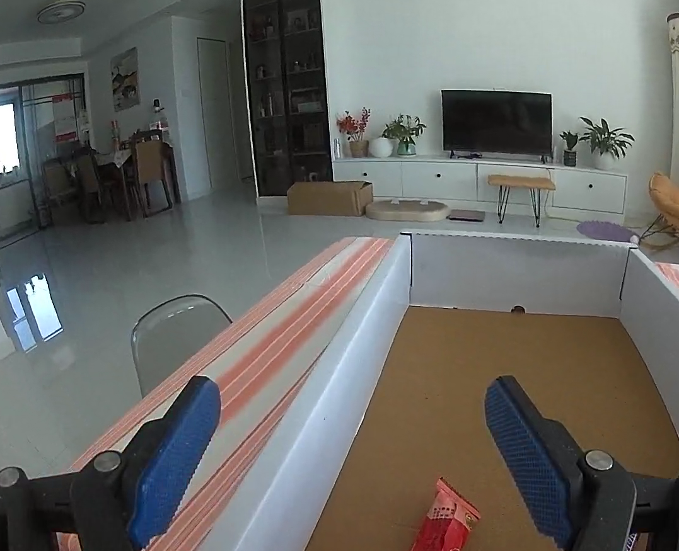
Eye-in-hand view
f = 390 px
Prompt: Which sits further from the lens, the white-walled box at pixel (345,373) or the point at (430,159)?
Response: point at (430,159)

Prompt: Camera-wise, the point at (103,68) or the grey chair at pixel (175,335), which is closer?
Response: grey chair at pixel (175,335)

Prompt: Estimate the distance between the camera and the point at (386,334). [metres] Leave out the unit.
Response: 0.35

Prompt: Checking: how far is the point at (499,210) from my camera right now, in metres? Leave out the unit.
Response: 2.62

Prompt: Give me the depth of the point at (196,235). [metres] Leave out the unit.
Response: 2.94

